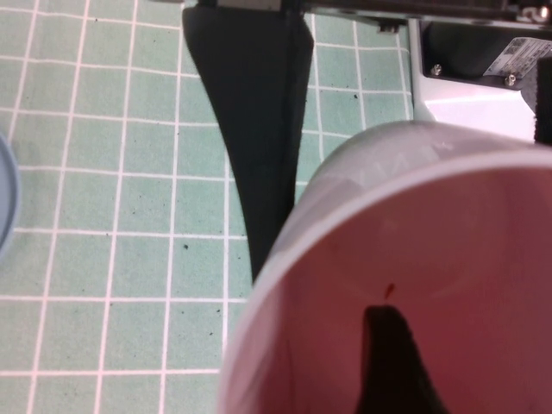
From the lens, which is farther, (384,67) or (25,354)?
(384,67)

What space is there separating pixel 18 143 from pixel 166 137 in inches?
4.12

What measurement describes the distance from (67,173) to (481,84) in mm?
326

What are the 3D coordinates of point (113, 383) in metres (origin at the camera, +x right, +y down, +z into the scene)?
(-0.103, 0.107, 0.334)

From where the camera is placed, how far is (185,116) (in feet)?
1.390

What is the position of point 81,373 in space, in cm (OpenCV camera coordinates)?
(-12.3, 10.0, 33.3)

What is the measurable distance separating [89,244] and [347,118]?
0.221m

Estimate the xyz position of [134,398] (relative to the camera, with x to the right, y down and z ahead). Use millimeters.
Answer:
(-90, 116, 333)

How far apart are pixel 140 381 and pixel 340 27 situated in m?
0.336

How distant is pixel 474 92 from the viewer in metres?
0.422

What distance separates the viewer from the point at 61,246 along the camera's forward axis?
1.187 ft

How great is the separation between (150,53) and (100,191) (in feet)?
0.431

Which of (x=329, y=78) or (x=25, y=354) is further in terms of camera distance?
(x=329, y=78)

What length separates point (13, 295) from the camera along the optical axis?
1.121ft

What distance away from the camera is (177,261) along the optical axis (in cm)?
37.5

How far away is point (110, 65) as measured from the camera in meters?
0.426

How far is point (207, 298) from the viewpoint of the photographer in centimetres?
36.8

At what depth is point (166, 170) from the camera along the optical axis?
40.1 centimetres

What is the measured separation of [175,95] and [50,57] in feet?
0.328

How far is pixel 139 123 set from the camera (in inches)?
16.22
